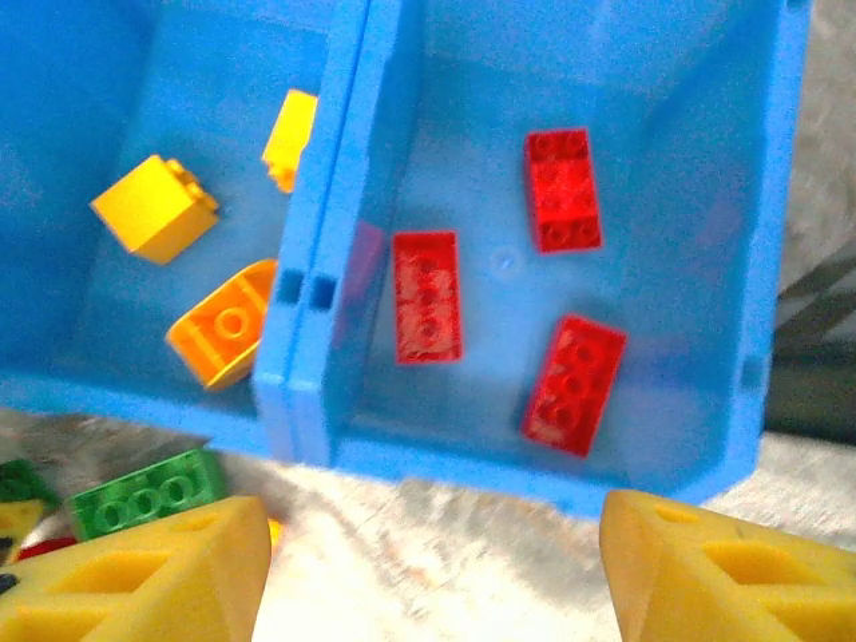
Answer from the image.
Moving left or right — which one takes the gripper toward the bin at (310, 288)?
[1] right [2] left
[2] left

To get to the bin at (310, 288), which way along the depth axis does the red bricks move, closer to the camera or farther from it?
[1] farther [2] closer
[2] closer

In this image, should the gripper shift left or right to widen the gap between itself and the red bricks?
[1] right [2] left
[2] left

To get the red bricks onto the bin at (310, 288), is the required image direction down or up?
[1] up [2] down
[2] down

